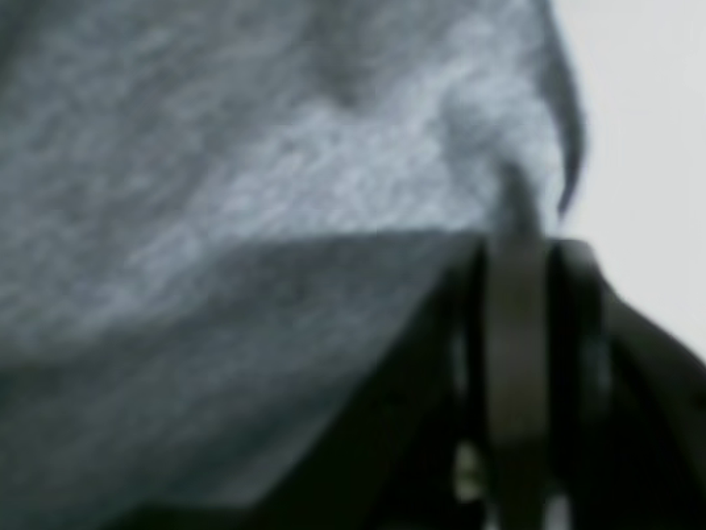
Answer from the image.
Looking at point (x=372, y=408) and point (x=606, y=219), the camera sits closer to point (x=372, y=408).
Relative to the camera, point (x=694, y=401) sits at a depth of 2.9 inches.
From where the picture was taken, point (x=580, y=106) is about 4.3 inches away.
The scene depth at point (x=619, y=77) is 4.3 inches.
The actual distance between point (x=663, y=140) and point (x=372, y=408) is close to 2.5 inches.
Point (x=663, y=140) lies at roughly 4.3 inches from the camera.
